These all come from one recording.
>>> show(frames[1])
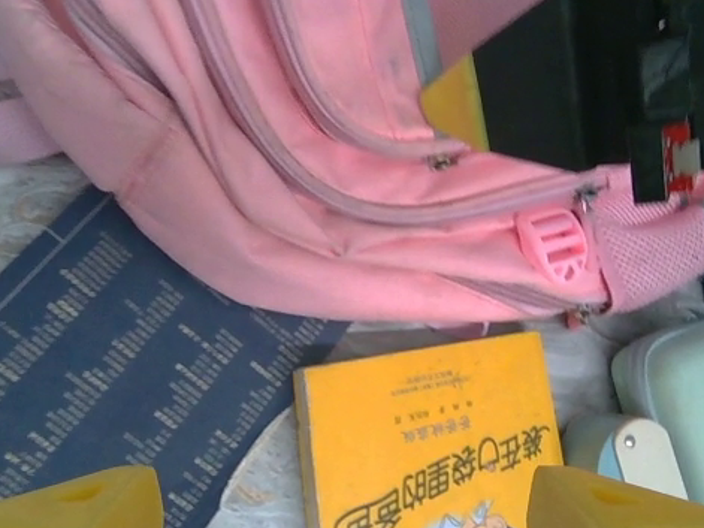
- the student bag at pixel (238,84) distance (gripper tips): 6 in.
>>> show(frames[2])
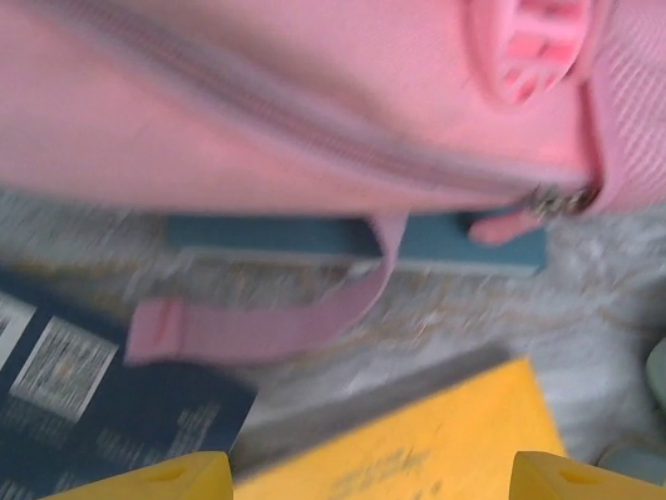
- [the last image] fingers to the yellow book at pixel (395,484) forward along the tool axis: 2 in.
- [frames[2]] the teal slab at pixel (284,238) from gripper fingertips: 4 in.
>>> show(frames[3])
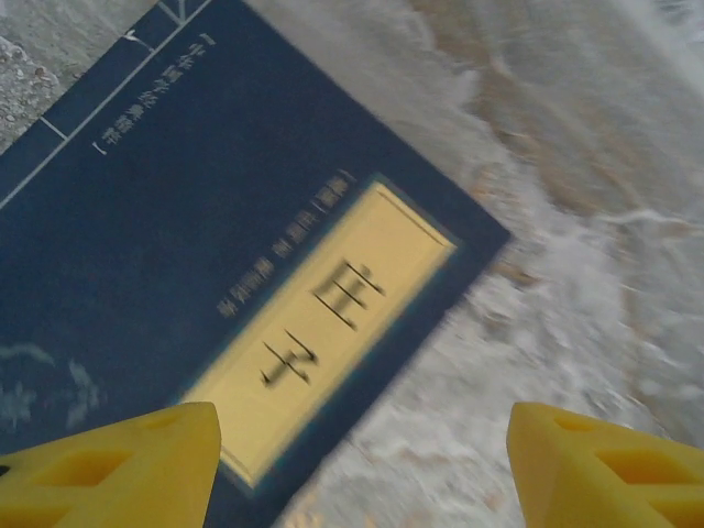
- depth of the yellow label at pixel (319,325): 5 in.
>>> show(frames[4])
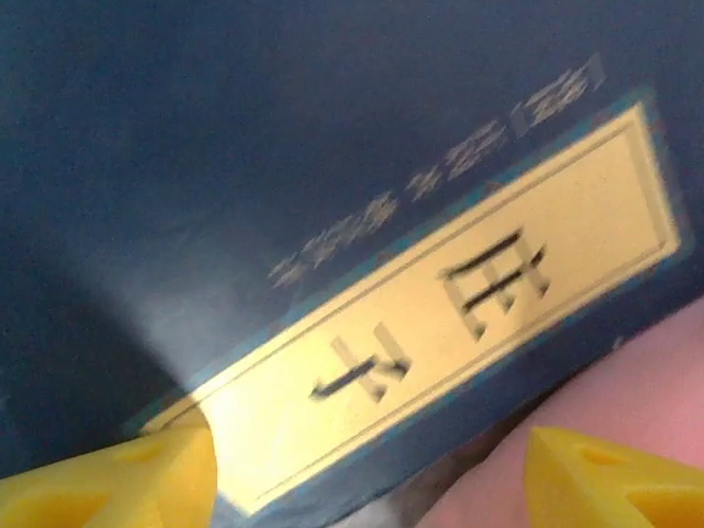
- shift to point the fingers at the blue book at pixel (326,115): Left by 0 in, up by 2 in.
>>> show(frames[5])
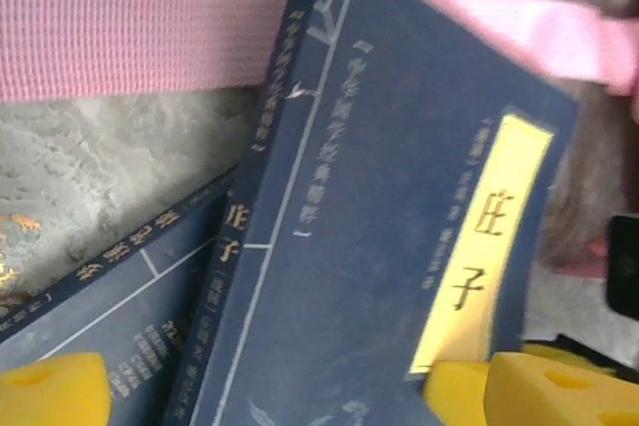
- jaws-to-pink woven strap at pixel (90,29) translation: Left by 2 in, up by 2 in, forward by 2 in.
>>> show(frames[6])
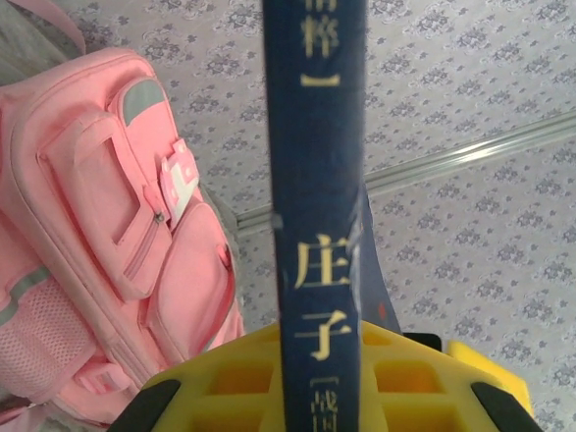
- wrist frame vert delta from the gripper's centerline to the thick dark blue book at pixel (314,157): Up by 2 in.
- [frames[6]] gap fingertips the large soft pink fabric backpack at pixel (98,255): 10 in.
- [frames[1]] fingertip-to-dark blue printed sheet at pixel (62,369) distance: 7 in.
